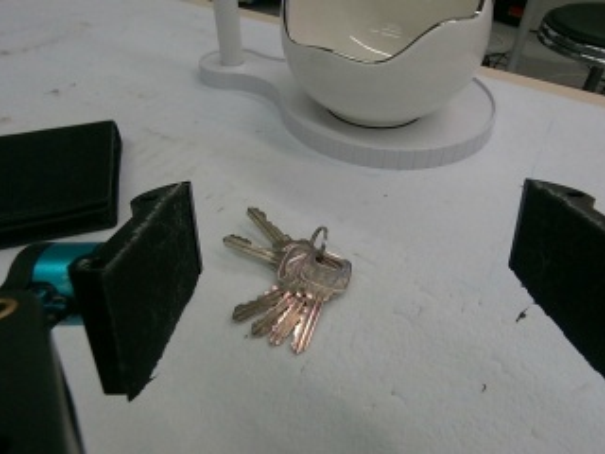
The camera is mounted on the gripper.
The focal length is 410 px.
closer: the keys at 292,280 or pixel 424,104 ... The keys at 292,280.
